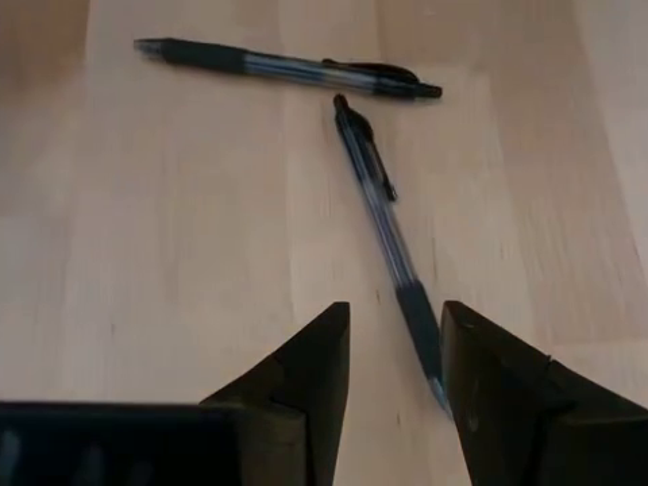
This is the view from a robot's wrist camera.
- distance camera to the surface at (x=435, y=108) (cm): 19
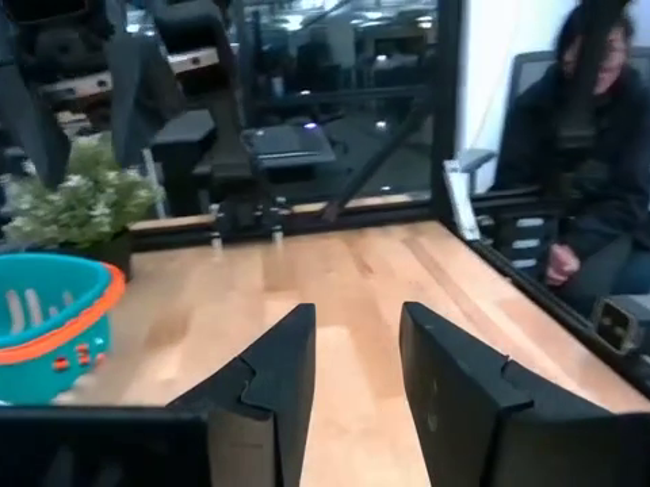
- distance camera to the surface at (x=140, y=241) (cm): 77
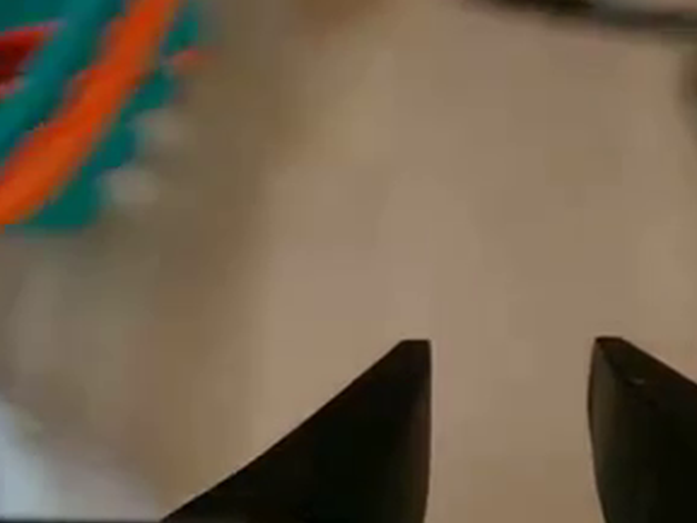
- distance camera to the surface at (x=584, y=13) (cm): 30
